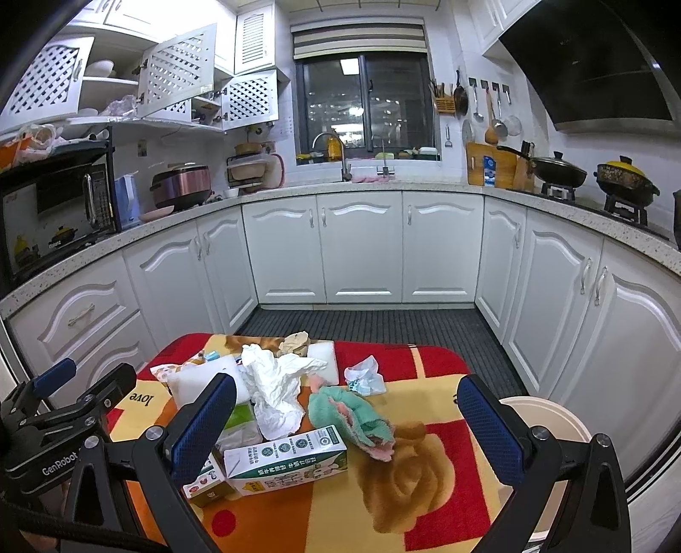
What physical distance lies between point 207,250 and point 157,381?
0.87 m

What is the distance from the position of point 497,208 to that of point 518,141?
28.24 inches

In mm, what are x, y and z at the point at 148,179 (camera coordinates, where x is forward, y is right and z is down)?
(1038, -1073, -679)

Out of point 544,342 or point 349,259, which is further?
point 349,259

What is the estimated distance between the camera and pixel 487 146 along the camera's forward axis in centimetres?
121.5

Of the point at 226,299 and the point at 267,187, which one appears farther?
the point at 267,187

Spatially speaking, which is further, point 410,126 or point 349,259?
point 410,126

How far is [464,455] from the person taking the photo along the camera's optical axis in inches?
9.17

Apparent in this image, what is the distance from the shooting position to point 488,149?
1220 millimetres

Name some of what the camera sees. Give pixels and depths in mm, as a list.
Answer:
- dark ribbed floor mat [375,326]: 1435 mm
- table [426,502]: 191 mm
- cream round bin [541,415]: 336 mm

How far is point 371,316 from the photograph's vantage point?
59.92 inches

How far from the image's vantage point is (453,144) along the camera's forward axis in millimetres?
1517

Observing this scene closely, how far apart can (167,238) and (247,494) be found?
0.93 meters

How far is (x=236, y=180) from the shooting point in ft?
5.35

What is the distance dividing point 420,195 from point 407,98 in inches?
41.94

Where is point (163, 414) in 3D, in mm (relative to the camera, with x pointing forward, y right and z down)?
(300, -269, 169)

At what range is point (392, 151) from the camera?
1715mm

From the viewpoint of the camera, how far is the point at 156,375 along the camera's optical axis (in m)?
0.26
